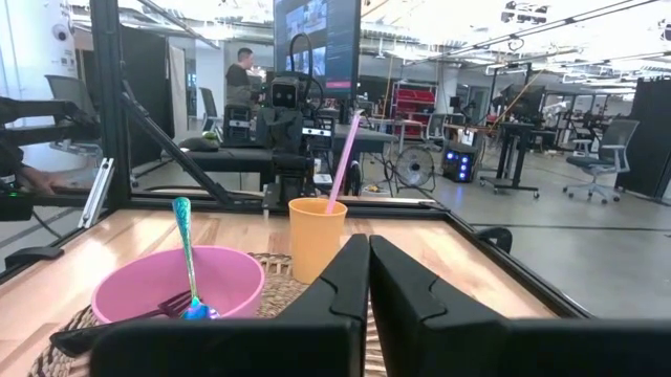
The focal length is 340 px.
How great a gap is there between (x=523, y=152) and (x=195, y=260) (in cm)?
551.4

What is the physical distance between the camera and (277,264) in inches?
20.88

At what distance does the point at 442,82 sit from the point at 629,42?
2814 millimetres

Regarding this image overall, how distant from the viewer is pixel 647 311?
222.4cm

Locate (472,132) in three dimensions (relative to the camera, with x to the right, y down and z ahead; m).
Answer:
(2.103, -0.909, 5.256)

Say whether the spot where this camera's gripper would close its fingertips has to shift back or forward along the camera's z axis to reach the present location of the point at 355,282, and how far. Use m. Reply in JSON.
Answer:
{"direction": "back", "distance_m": 0.037}

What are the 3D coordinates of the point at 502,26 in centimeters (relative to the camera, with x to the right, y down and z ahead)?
(264.1, -262.2, 535.8)

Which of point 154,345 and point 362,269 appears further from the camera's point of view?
point 362,269

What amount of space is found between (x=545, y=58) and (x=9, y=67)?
694.5cm

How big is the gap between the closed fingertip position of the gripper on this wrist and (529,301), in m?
0.48

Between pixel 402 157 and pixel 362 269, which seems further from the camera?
pixel 402 157

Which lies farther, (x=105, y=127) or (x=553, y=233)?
(x=553, y=233)

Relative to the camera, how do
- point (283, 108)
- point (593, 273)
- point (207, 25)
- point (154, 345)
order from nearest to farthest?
point (154, 345), point (283, 108), point (593, 273), point (207, 25)

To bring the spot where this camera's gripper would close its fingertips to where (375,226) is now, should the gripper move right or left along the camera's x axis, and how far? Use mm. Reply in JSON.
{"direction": "right", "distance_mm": 74}

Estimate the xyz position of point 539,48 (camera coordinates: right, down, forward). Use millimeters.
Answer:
(3248, -2285, 5389)

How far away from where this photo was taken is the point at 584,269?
2.75 m

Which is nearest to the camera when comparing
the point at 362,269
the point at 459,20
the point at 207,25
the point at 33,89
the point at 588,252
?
the point at 362,269

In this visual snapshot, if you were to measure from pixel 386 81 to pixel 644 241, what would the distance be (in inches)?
149.87

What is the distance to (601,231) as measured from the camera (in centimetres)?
370.1

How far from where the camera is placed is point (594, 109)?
5591 millimetres

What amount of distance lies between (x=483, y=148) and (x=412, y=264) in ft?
19.36

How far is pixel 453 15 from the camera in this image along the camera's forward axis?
208.61 inches

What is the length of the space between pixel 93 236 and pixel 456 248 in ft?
2.15

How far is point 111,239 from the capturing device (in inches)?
22.67

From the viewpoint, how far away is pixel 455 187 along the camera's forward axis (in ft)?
16.80

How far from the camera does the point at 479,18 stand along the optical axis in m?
5.32

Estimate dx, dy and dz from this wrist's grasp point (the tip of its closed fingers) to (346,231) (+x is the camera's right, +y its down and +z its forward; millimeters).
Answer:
(9, 66, 585)
